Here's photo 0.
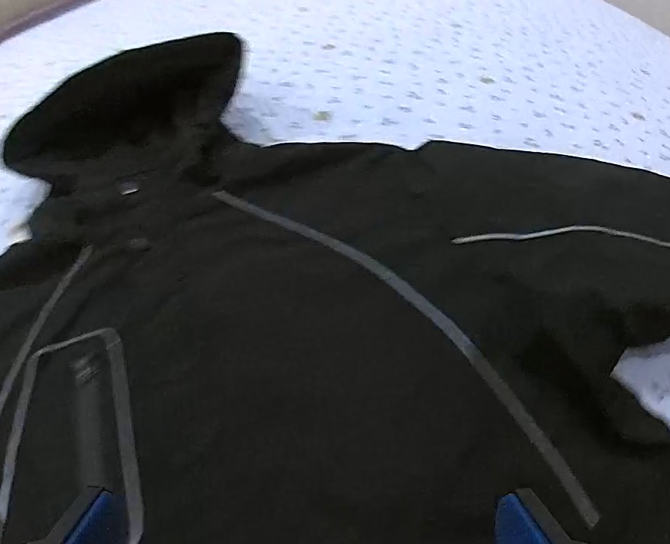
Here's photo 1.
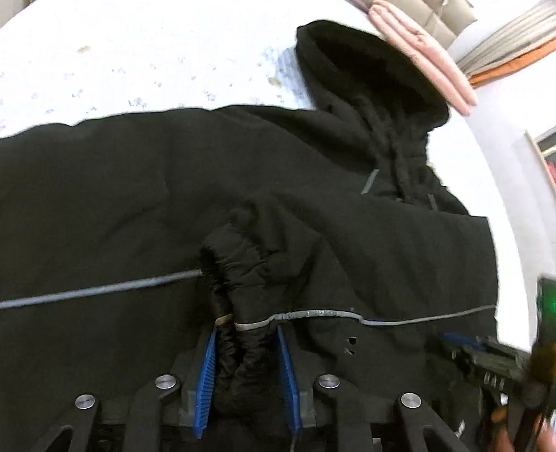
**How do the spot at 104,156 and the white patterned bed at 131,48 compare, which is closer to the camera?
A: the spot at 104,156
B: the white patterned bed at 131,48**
A

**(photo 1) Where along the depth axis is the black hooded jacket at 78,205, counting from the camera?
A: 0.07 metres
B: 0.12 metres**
B

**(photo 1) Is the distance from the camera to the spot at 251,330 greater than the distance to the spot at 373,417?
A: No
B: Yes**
B

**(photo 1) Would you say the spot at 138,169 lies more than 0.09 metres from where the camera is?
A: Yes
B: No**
A

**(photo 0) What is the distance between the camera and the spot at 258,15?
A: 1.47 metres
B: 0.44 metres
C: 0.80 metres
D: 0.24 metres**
C

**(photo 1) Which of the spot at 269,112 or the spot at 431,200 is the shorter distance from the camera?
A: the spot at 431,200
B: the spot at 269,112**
B

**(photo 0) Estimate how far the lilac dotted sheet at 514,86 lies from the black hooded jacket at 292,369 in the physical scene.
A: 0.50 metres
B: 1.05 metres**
A

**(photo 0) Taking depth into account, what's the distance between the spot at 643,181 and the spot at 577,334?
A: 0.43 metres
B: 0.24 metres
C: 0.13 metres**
B

